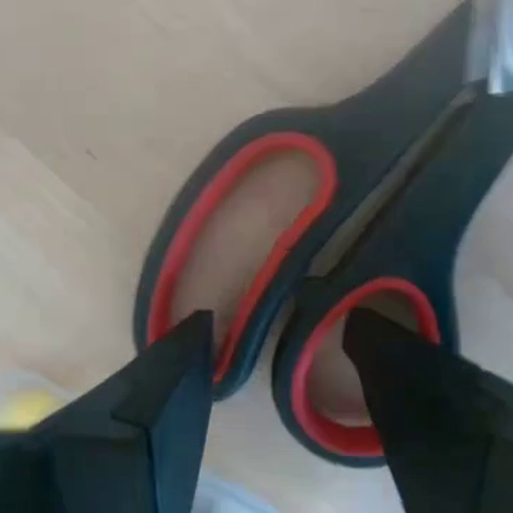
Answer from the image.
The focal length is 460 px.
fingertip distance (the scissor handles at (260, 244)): 2.6 centimeters
